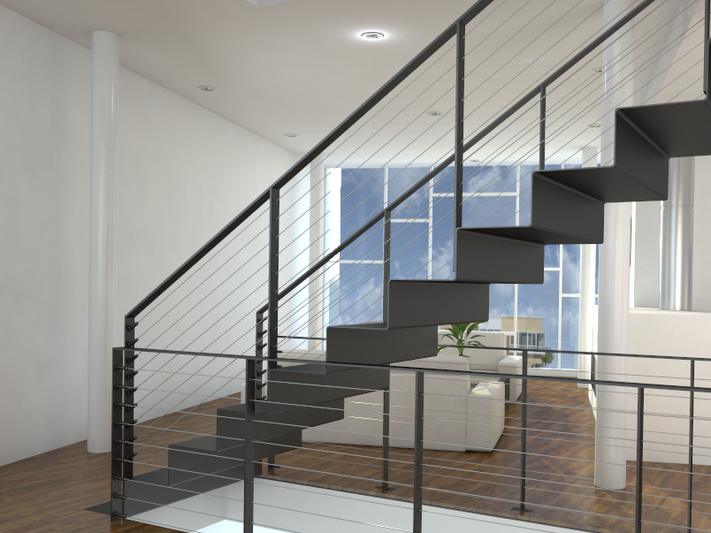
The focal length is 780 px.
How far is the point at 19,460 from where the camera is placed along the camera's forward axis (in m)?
4.28

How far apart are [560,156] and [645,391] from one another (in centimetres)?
440

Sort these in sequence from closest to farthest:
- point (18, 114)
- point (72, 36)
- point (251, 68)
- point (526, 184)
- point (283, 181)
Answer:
point (283, 181) < point (18, 114) < point (72, 36) < point (251, 68) < point (526, 184)

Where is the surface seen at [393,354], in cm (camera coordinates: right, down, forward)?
(15, 36, 316)

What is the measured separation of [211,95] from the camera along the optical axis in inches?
236

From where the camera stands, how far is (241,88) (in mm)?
5797

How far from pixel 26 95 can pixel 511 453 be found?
134 inches

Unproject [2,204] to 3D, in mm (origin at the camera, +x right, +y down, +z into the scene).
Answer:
(-1843, -321, 4170)

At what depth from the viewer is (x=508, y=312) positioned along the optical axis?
29.5 ft

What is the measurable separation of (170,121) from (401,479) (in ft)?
11.0

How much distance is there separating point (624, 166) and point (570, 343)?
6730 millimetres

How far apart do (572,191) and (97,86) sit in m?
2.95

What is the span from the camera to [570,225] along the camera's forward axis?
275 centimetres

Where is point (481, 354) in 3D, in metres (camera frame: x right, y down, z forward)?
(1.17, 0.82, 7.20)

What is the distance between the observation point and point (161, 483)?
10.3 feet

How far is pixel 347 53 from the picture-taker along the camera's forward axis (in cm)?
487

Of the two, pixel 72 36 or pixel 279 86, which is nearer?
pixel 72 36

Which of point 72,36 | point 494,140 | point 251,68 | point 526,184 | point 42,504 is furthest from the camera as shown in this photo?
point 526,184

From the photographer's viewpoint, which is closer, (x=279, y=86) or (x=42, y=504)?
(x=42, y=504)

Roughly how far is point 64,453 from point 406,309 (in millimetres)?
2690

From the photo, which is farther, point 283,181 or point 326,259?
point 326,259

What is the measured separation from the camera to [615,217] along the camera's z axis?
12.5 feet

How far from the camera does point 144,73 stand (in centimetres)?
545
